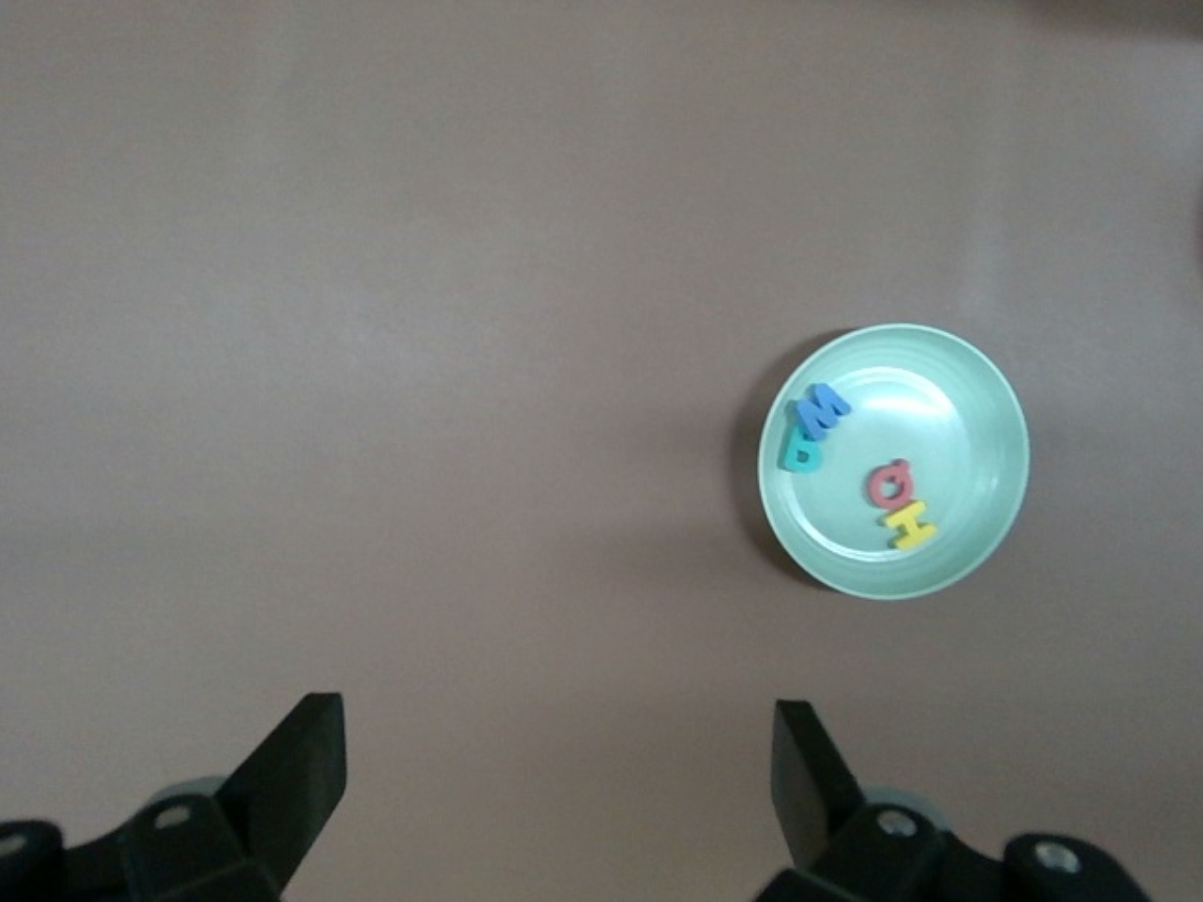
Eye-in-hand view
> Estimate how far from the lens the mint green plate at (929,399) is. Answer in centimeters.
54.0 cm
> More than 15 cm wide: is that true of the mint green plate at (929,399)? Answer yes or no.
yes
